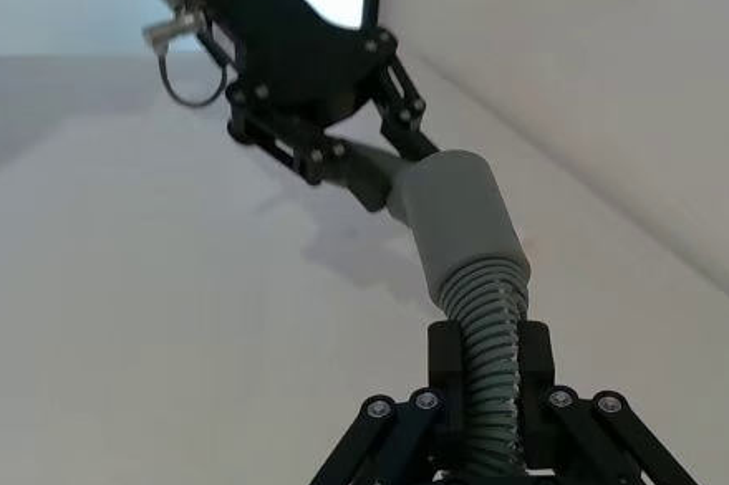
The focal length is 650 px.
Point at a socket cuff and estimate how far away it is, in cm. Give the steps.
Position in the image: (459, 222)
Edge pixels: (414, 242), (503, 206)
Span in the image = √((503 − 414)² + (242 − 206)²) = 96 px
Actual span ≈ 2.7 cm
Depth = focal length × actual span / span in the image = 650 × 2.7 / 96 = 18.3 cm
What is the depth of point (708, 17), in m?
0.442
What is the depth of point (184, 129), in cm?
53.8
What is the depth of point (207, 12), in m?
0.283
